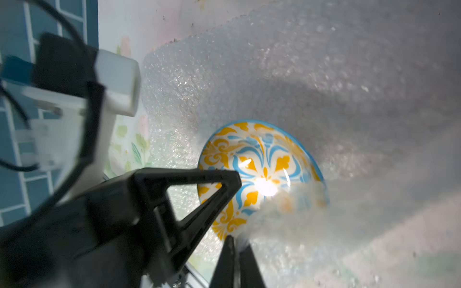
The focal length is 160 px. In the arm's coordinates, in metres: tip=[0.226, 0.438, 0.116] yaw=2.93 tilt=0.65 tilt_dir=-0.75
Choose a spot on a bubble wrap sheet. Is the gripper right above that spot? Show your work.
Bubble wrap sheet: at (344, 71)
Spot straight below the gripper: (277, 188)
Gap right in the picture ~ 0.048 m
Gap up in the picture ~ 0.103 m
Picture right, in the arm's axes = (cos(yaw), sin(yaw)) = (cos(2.93), sin(2.93)) = (-0.978, 0.210)
Picture up, in the arm's axes = (-sin(yaw), cos(yaw)) = (-0.210, -0.978)
Move = gap right * picture right + gap up * picture up = 0.048 * (-0.978, 0.210) + 0.103 * (-0.210, -0.978) = (-0.069, -0.091) m
Target = tip + move = (0.226, 0.438) + (-0.069, -0.091) = (0.157, 0.347) m
Length of the move = sqrt((-0.069)**2 + (-0.091)**2) = 0.114 m
Lined up (within 0.02 m)? 0.114 >= 0.02, so no
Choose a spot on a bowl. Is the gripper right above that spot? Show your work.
Bowl: at (250, 147)
Spot straight below the gripper: (277, 188)
Gap right in the picture ~ -0.024 m
Gap up in the picture ~ 0.040 m
Picture right, in the arm's axes = (cos(yaw), sin(yaw)) = (cos(2.93), sin(2.93)) = (-0.978, 0.210)
Picture up, in the arm's axes = (-sin(yaw), cos(yaw)) = (-0.210, -0.978)
Move = gap right * picture right + gap up * picture up = -0.024 * (-0.978, 0.210) + 0.040 * (-0.210, -0.978) = (0.015, -0.044) m
Target = tip + move = (0.226, 0.438) + (0.015, -0.044) = (0.241, 0.394) m
Length of the move = sqrt(0.015**2 + (-0.044)**2) = 0.046 m
Lined up (within 0.02 m)? 0.046 >= 0.02, so no
